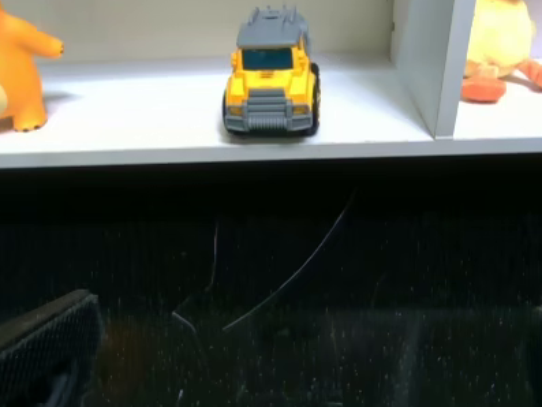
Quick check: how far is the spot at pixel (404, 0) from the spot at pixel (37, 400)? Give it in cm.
Roughly 36.8 centimeters.
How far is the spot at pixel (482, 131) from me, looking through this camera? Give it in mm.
Roughly 288 millimeters.
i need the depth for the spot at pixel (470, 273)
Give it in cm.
Roughly 31.3 centimeters.
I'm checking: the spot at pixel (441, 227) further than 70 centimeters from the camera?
No.
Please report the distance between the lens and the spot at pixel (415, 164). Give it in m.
Roughly 0.439 meters.
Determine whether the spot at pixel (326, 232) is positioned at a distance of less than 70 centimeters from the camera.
Yes.
